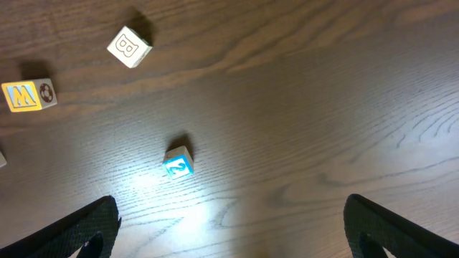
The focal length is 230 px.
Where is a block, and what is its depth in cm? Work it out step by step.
Pixel: (128, 46)
Opposite edges: (119, 59), (139, 36)
Apparent span = √((139 - 119)² + (59 - 36)²) = 30 px
True span ≈ 3.2 cm
Distance from the camera = focal length × true span / apparent span = 230 × 3.2 / 30 = 24.5 cm
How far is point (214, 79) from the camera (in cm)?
28.7
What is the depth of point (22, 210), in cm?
30.1
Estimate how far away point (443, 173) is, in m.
0.38
